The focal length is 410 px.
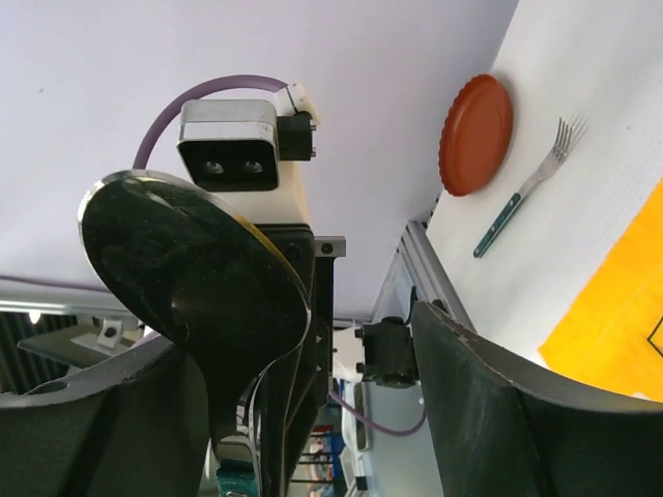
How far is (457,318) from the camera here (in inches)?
23.17

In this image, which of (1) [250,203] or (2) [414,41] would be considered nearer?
(1) [250,203]

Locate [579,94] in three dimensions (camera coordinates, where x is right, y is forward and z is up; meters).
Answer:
(0.253, 0.409, 0.160)

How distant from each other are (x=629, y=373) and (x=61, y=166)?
32.04 inches

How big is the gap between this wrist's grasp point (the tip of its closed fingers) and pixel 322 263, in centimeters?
6.9

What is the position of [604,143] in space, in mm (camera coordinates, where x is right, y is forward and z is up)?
(254, 374, 101)

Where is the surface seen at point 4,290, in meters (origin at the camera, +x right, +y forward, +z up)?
(-0.664, 0.815, -0.078)

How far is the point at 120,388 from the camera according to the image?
0.072m

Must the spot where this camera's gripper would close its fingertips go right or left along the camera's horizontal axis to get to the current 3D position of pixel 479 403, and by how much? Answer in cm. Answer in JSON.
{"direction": "right", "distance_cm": 3.4}

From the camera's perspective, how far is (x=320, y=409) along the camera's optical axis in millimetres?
217

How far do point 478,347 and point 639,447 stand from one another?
0.054m

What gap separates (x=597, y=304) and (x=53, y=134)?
0.774 metres

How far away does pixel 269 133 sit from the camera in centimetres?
16.6

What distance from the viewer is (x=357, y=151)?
71.1 cm

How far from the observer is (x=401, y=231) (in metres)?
0.831

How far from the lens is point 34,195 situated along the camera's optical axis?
0.699 m

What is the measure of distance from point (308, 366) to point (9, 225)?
78.8cm

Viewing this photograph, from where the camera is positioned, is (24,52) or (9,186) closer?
(24,52)

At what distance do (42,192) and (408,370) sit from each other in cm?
67.7

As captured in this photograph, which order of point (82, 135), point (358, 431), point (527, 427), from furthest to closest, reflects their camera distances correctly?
1. point (358, 431)
2. point (82, 135)
3. point (527, 427)

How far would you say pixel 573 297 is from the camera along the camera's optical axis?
0.393 metres

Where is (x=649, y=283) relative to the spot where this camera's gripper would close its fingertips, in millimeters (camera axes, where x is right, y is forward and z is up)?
(256, 170, -5)

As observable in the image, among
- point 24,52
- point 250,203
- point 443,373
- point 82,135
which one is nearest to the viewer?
point 443,373

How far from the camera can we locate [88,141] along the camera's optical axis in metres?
0.651

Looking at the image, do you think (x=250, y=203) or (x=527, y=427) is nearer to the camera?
(x=527, y=427)

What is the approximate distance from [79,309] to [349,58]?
2.433 ft

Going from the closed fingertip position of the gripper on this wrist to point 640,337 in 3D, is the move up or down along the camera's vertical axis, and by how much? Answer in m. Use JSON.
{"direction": "down", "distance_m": 0.048}
